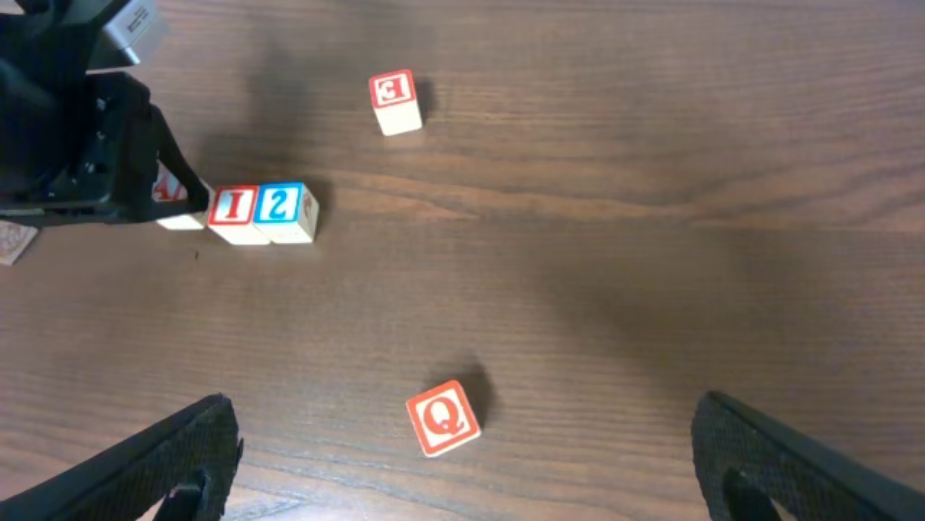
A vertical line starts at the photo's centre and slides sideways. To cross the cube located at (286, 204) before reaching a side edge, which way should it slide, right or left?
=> Left
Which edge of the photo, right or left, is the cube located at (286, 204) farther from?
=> Right
